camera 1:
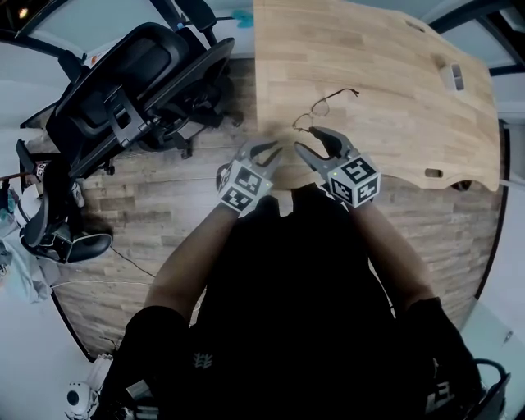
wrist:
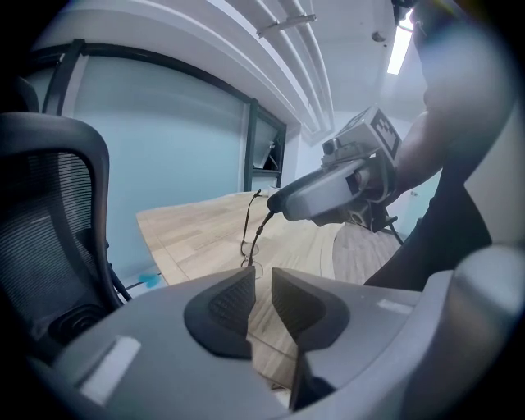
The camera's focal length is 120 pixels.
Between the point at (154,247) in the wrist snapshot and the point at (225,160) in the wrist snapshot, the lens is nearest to the point at (154,247) in the wrist snapshot.
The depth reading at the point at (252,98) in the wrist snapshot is one hundred thirty-one centimetres.
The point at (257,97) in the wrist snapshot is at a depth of one hundred thirty centimetres.
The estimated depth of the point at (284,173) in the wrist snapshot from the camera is two hundred forty-one centimetres.
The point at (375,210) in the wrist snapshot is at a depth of thirteen centimetres.
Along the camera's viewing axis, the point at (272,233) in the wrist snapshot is forty-three centimetres out.
